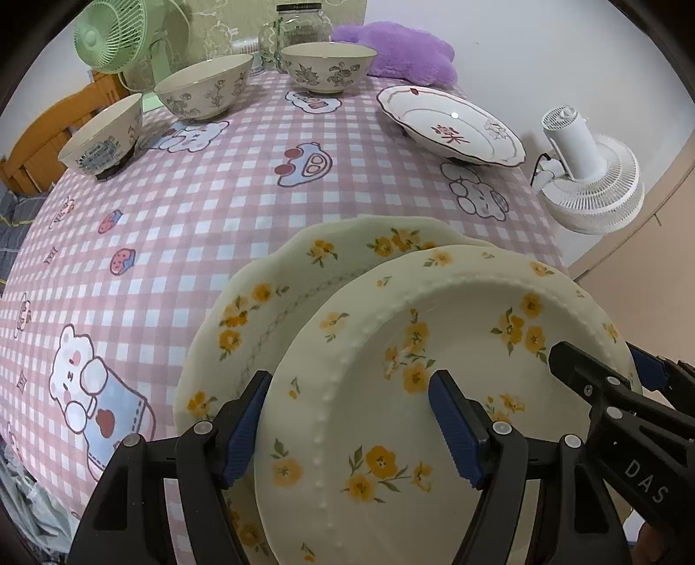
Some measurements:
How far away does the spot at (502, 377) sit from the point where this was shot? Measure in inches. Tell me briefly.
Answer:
In this image, the depth of the spot at (502, 377) is roughly 5in.
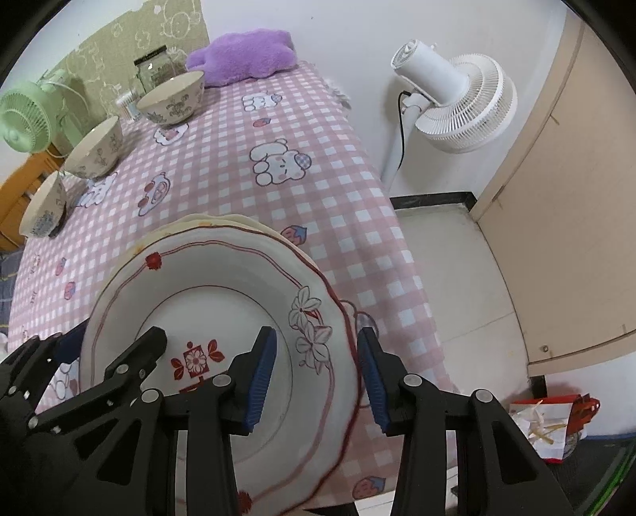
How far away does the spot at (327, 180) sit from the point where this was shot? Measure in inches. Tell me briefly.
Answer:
In this image, the depth of the spot at (327, 180) is roughly 9in.
